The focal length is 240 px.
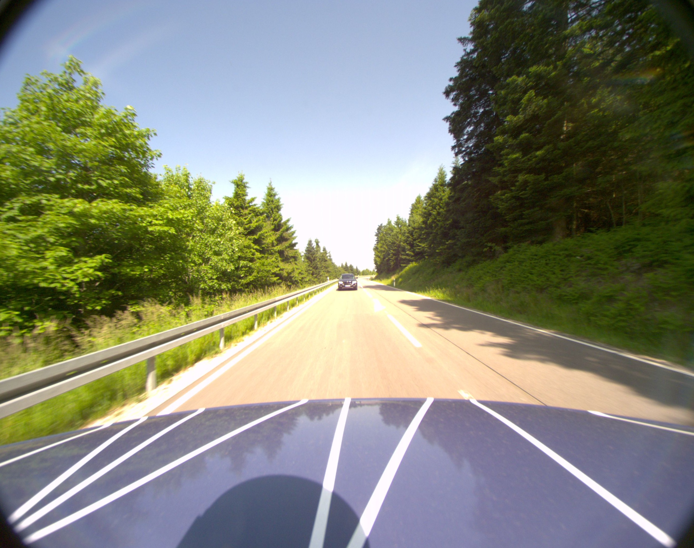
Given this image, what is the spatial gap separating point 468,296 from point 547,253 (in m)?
4.53

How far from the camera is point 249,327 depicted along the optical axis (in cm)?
748

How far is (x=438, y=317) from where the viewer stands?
9.18m

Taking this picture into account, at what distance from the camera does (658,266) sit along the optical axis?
7.14 m

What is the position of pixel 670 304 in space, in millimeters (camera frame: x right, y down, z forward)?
(8019, 699, 6074)

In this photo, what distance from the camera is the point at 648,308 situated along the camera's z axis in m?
6.39

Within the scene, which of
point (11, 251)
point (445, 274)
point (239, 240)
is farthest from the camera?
point (445, 274)

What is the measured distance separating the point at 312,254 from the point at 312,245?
8.42 ft

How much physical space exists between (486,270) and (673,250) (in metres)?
8.74

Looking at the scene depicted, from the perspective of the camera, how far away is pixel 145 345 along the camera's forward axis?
4302 millimetres

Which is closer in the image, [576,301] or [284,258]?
[576,301]

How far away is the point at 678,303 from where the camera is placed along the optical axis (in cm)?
597

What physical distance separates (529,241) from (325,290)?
18.6 metres

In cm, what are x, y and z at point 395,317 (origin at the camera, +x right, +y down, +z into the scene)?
(177, 153, 912)

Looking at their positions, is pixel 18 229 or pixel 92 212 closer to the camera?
pixel 92 212

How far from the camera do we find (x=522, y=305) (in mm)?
10177

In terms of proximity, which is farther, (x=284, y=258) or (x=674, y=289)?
(x=284, y=258)

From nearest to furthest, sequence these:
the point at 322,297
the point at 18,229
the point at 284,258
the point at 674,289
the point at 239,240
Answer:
the point at 674,289
the point at 18,229
the point at 322,297
the point at 239,240
the point at 284,258

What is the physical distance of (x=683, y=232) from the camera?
7.07m

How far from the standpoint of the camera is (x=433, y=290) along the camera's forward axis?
21.2 m

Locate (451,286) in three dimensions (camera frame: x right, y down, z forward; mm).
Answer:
(7975, 753, 18897)

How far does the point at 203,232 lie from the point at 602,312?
69.7 feet

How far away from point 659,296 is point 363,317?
26.7 ft
